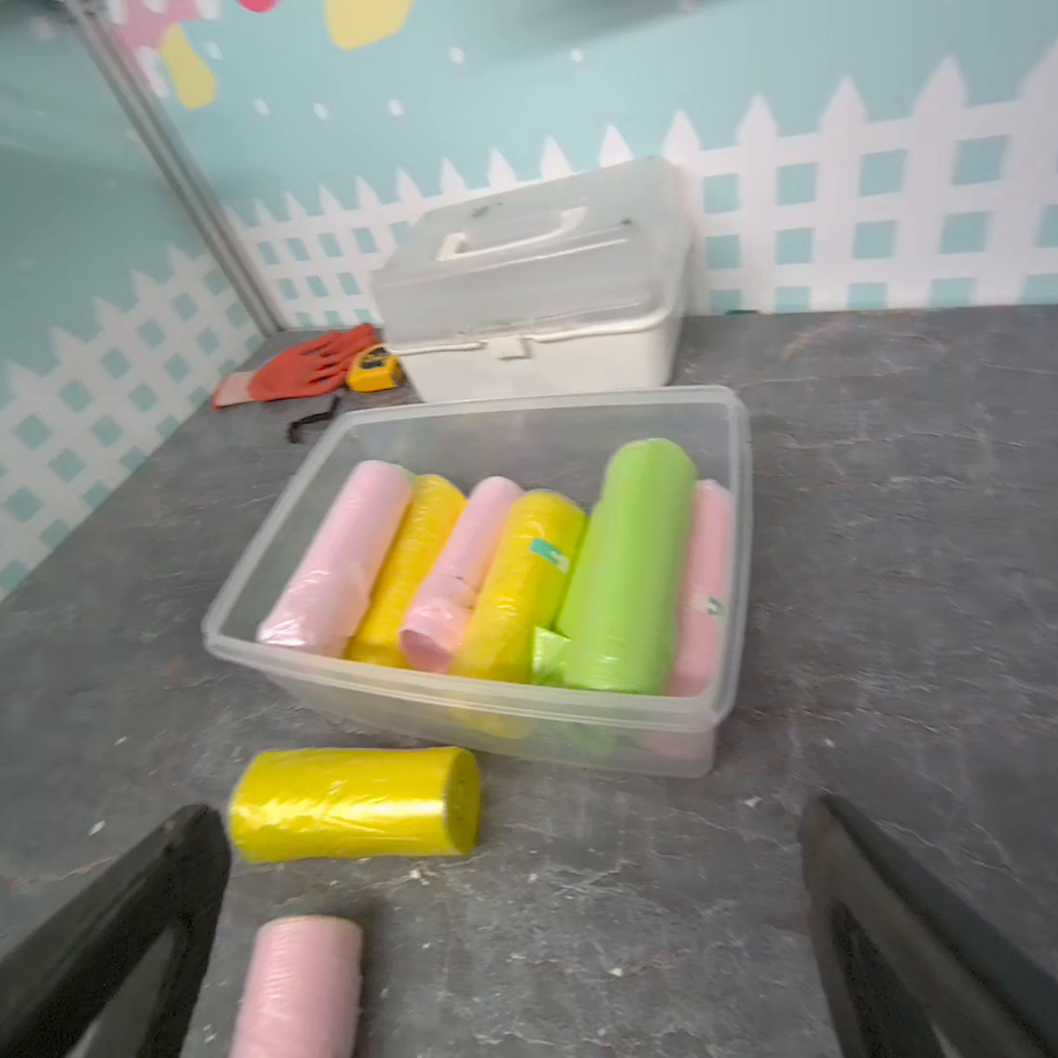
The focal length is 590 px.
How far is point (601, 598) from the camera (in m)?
0.289
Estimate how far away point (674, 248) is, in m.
0.491
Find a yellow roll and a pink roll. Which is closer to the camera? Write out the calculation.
Yellow roll: at (354, 816), depth ≈ 30.2 cm
Pink roll: at (294, 988), depth ≈ 26.3 cm
Depths: 26.3 < 30.2
Answer: pink roll
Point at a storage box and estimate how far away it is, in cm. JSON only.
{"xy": [470, 704], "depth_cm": 27.3}
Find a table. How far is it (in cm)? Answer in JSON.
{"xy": [956, 551], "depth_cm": 34.1}
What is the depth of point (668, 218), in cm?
48.0
